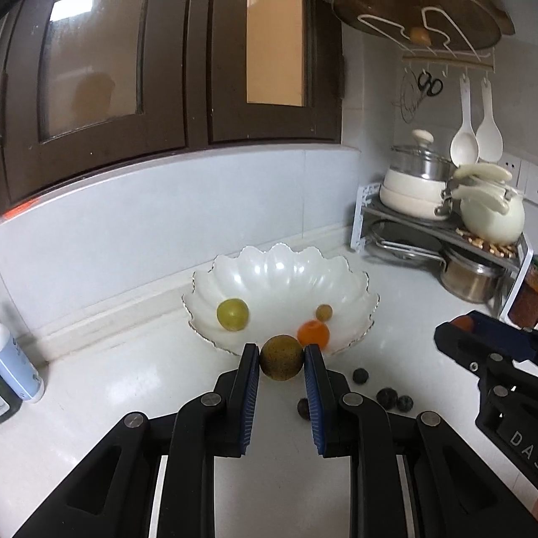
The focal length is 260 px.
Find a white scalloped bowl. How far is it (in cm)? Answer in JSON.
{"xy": [284, 268], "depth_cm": 48.7}
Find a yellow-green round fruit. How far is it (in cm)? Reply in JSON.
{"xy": [232, 314], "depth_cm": 36.6}
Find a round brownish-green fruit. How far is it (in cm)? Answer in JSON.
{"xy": [281, 358], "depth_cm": 11.7}
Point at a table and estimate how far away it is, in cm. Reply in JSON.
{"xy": [95, 403], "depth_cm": 26.2}
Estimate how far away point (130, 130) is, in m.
0.315
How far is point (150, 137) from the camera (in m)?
0.344
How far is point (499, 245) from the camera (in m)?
0.389
